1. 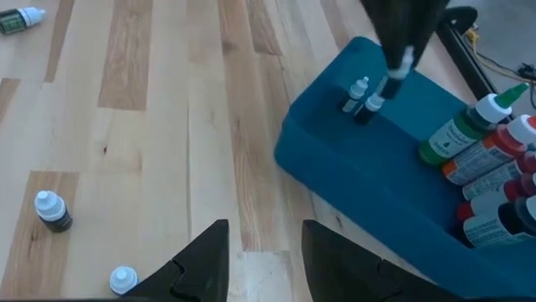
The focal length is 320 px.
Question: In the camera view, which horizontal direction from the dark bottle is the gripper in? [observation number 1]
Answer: Left.

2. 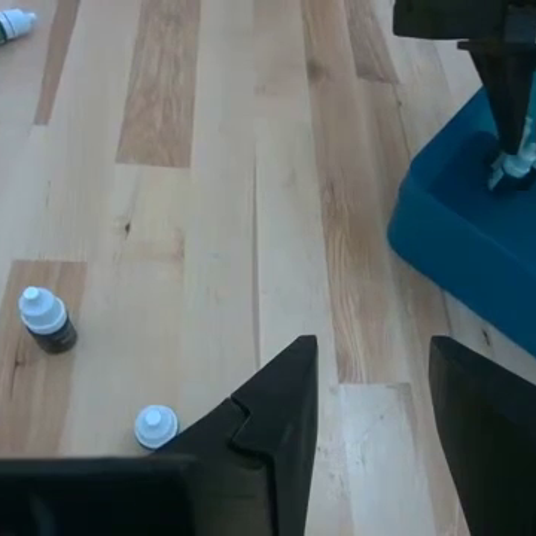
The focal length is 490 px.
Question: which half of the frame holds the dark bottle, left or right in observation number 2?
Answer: Left.

